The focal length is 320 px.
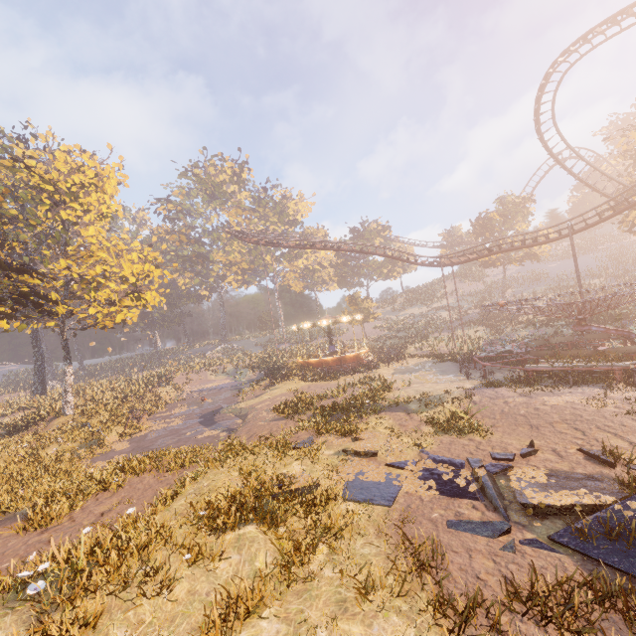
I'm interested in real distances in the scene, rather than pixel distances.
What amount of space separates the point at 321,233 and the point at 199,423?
5994cm

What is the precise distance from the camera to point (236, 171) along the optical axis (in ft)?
228

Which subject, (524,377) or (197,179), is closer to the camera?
(524,377)

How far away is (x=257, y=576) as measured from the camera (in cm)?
602

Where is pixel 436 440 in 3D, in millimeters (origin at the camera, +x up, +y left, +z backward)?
(-4303, -4163, -11148)

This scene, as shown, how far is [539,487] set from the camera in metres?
7.16

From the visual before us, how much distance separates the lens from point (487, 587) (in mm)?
5105

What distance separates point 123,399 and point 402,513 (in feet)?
96.1

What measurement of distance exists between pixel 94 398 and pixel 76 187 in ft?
54.5

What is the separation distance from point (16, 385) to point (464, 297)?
83.6 m

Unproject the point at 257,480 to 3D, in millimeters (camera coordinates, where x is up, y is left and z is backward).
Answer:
(-4375, 1619, -8562)

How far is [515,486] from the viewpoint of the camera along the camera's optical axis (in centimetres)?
725

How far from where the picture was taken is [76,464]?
15.1 meters

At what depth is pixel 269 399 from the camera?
21781 millimetres

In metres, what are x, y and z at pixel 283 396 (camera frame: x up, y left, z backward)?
(-5.46, 2.40, -22.27)

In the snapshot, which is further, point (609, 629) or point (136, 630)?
point (136, 630)

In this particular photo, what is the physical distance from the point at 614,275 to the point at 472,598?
57034 mm

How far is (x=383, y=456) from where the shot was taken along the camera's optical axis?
10312 mm

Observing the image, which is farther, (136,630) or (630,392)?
(630,392)

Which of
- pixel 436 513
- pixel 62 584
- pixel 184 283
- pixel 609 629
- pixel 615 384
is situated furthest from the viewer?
pixel 184 283

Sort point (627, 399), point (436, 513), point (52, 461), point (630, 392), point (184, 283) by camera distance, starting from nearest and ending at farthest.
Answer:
1. point (436, 513)
2. point (627, 399)
3. point (630, 392)
4. point (52, 461)
5. point (184, 283)

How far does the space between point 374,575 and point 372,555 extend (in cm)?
51

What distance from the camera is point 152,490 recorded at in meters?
10.5
